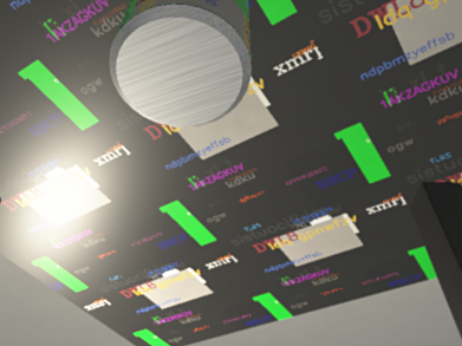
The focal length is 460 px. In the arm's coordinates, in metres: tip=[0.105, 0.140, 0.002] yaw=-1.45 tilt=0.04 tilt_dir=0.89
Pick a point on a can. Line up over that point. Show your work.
Can: at (186, 32)
Spot straight below the gripper: (216, 22)
Error right in the image ≈ -0.013 m
Error up in the image ≈ -0.005 m
Image right, in the arm's axes = (cos(yaw), sin(yaw)) = (cos(-1.45), sin(-1.45)) = (0.121, -0.993)
Image up, in the arm's axes = (-sin(yaw), cos(yaw)) = (0.993, 0.121)
Move = error right × image right + error up × image up = -0.013 × (0.121, -0.993) + (-0.005) × (0.993, 0.121) = (-0.007, 0.012) m
Goal = tip + move = (0.105, 0.140) + (-0.007, 0.012) = (0.098, 0.152) m
Distance to move = √((-0.007)² + 0.012²) = 0.014 m
Already lined up (within 0.02 m)? 0.014 < 0.02, so yes
